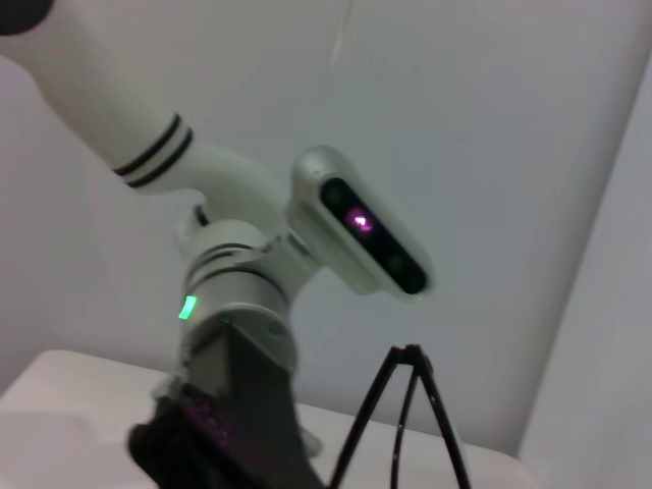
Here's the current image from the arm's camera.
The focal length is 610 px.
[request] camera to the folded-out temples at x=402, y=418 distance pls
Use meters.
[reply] Around 0.777m.
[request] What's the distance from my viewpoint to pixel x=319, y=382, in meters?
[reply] Around 0.758m.
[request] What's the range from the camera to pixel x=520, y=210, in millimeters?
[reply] Around 724mm.
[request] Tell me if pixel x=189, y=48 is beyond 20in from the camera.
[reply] Yes.
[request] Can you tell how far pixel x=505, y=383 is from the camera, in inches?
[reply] Around 31.1in.
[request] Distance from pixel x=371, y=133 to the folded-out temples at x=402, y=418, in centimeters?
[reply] Around 35.6cm.
